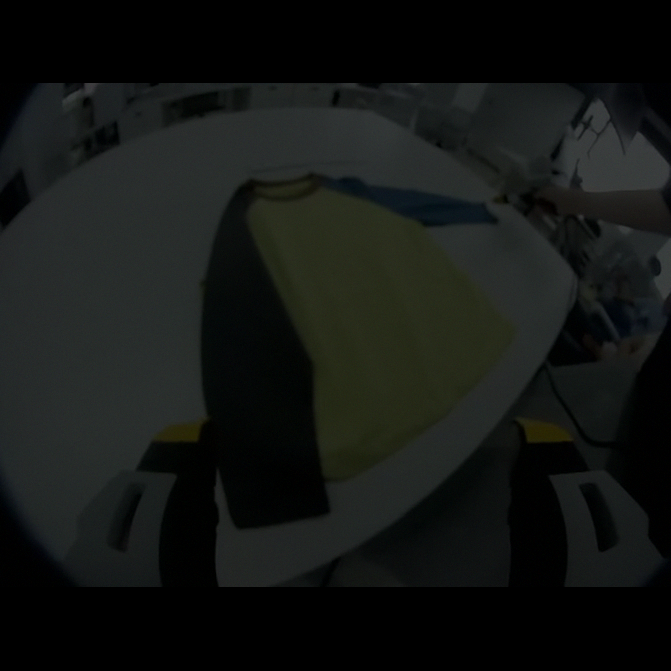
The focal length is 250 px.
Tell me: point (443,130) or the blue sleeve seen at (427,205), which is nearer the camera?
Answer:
the blue sleeve seen at (427,205)
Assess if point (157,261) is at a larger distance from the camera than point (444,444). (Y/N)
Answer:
Y
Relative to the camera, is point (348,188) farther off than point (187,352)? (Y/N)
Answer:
Y
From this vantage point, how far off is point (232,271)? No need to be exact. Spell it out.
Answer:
twenty-seven centimetres
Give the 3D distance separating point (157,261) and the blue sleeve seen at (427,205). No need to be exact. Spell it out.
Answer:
forty-eight centimetres
